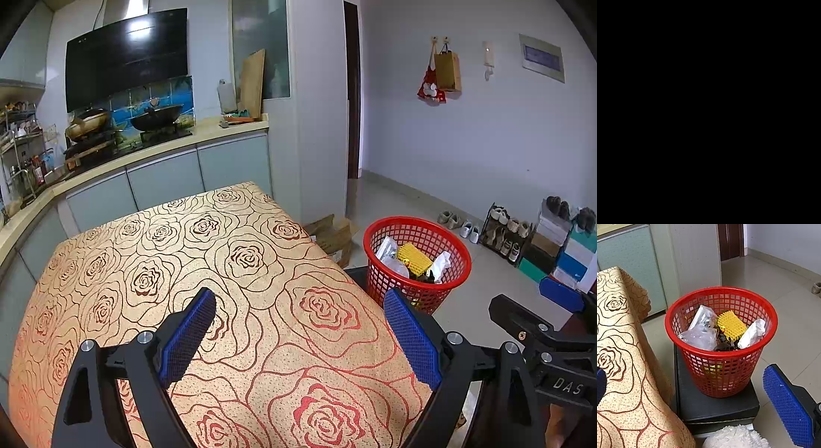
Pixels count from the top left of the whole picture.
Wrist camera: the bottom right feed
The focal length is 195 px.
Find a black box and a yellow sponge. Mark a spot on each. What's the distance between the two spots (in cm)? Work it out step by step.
Black box: pixel (714, 406), depth ~ 38.7 cm
Yellow sponge: pixel (730, 324), depth ~ 41.0 cm
Gap across the image ~ 18.1 cm
Depth gap = 41.0 - 38.7 = 2.3 cm
Total distance = sqrt(gap across the image**2 + depth gap**2) = sqrt(18.1**2 + 2.3**2) = 18.2 cm
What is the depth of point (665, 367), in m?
1.117
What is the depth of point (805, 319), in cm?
124.3
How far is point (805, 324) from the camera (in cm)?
120.4
